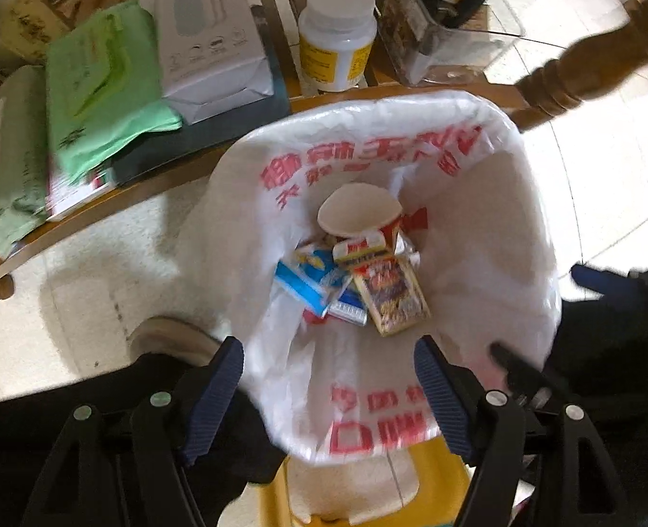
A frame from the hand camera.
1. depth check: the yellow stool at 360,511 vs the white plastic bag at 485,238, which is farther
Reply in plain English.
I think the yellow stool.
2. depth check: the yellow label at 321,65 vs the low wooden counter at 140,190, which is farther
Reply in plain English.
I think the low wooden counter.
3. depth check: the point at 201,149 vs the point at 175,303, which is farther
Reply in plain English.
I think the point at 175,303.
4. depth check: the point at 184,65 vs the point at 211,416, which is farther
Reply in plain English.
I think the point at 184,65.
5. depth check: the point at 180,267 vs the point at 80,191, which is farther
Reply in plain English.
I think the point at 180,267.
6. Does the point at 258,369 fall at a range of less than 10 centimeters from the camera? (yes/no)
No
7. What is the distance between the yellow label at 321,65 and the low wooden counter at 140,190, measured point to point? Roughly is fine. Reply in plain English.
That's roughly 18 centimeters.
